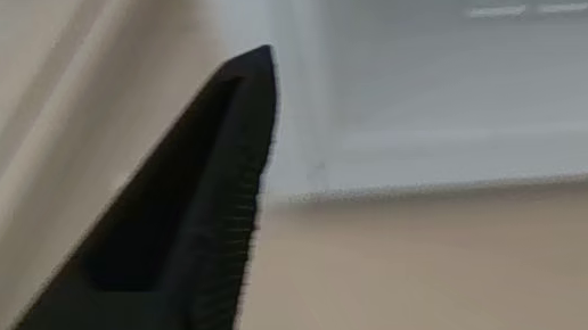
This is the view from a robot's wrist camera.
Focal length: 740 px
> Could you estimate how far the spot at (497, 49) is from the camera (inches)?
approximately 12.3in
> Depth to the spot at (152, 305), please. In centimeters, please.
approximately 7.9cm
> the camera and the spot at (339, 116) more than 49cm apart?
no
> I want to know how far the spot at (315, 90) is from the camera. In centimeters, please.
approximately 26.4cm
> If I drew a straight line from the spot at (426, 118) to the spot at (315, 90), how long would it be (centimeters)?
approximately 5.8cm
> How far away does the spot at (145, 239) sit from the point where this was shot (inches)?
approximately 3.6in
